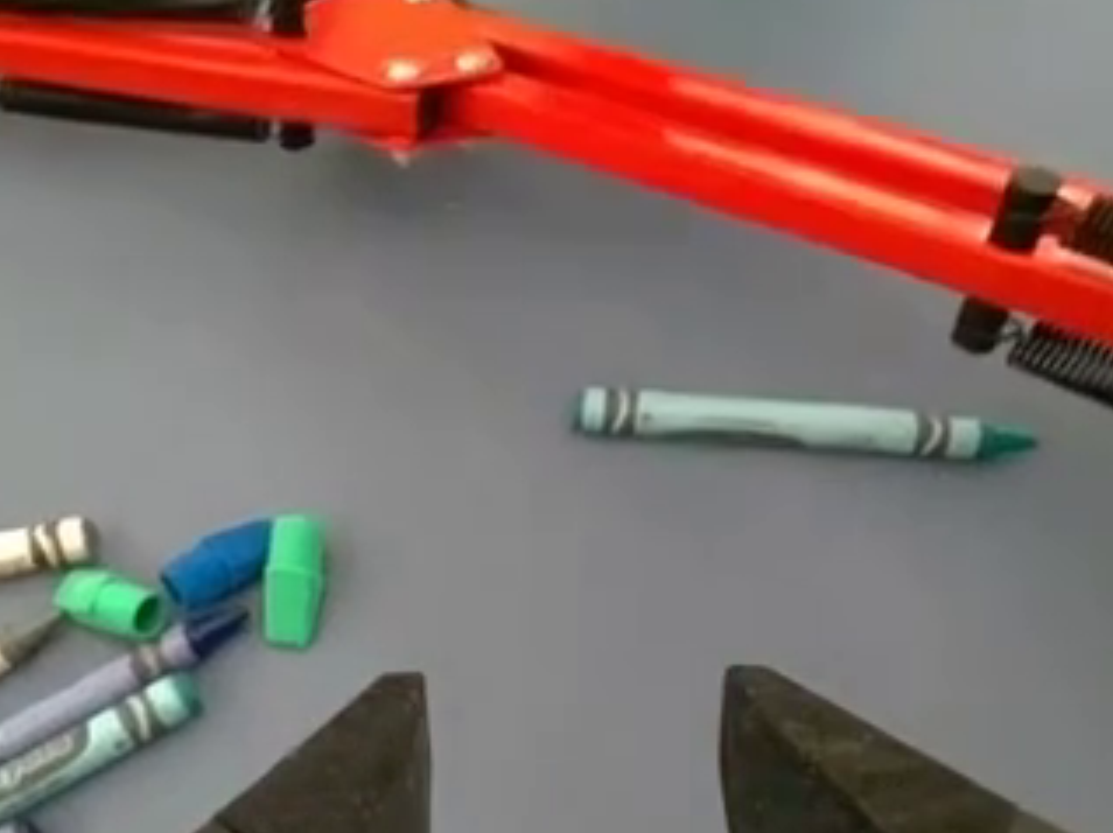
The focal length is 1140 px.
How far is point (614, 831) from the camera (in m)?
0.198
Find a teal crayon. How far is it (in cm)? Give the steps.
Pixel: (617, 411)
Edge pixels: (575, 409), (1033, 441)
Size in pixels = √((1033 - 575)² + (441 - 409)²) = 459 px
Real size ≈ 9.0 cm
Distance from the camera = focal length × real size / size in pixels = 1140 × 9.0 / 459 = 22.4 cm
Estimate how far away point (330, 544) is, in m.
0.224
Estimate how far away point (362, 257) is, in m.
0.254
